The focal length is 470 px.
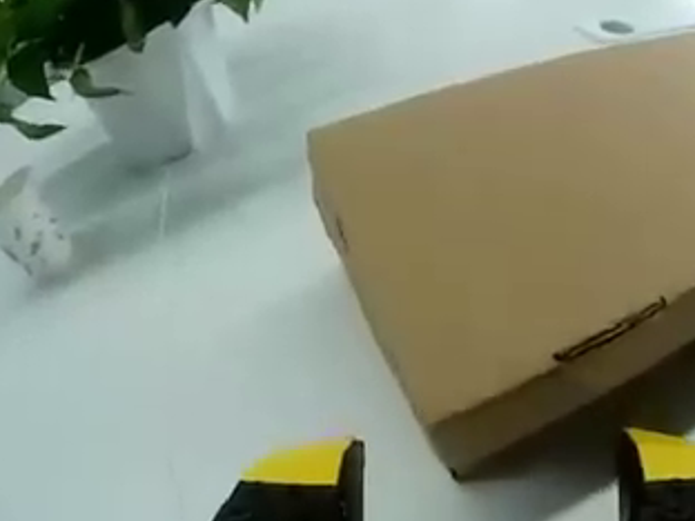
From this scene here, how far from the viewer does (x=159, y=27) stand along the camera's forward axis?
1.075ft

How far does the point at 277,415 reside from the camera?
0.767 ft

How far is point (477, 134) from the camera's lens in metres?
0.188

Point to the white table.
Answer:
[81,410]

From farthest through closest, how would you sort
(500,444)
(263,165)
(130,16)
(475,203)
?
1. (263,165)
2. (130,16)
3. (475,203)
4. (500,444)

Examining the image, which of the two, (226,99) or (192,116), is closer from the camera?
(192,116)

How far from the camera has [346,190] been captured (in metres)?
0.189

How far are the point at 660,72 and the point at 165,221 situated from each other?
1.196ft

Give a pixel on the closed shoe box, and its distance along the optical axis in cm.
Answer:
(604, 228), 14.1 cm

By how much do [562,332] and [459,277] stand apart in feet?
0.123

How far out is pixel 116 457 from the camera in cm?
24.0

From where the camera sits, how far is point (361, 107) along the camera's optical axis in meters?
0.403

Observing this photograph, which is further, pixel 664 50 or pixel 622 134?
pixel 664 50

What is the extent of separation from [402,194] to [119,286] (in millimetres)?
258

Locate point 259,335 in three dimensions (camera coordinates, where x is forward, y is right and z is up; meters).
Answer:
(0.270, -0.052, -0.043)

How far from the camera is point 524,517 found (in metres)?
0.168

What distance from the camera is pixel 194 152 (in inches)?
16.93

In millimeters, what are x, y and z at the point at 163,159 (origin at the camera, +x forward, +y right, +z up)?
(432, -185, 93)
